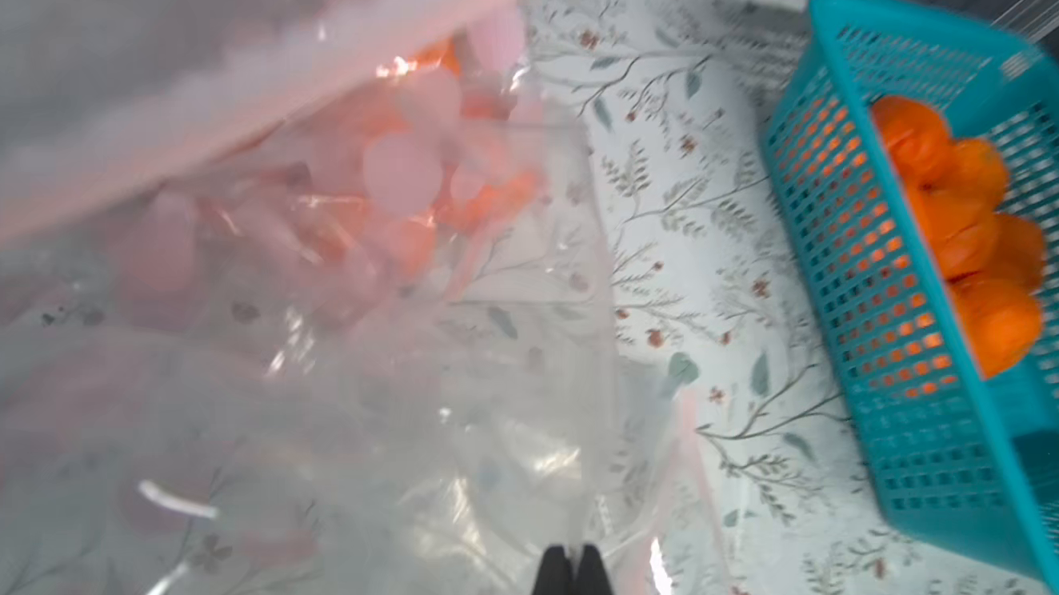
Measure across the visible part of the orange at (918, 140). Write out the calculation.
True size: about 6.5 cm
Opposite edges: (896, 96), (937, 177)
Apparent size = sqrt((937 - 896)^2 + (177 - 96)^2) = 91 px
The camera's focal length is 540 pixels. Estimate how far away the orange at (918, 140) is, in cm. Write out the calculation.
Depth = focal length * true size / apparent size = 540 * 6.5 / 91 = 38.6 cm
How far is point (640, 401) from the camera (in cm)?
30.7
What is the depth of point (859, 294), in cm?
33.3
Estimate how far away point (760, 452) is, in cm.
32.1
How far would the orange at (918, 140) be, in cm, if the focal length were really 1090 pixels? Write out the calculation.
Depth = focal length * true size / apparent size = 1090 * 6.5 / 91 = 77.9 cm
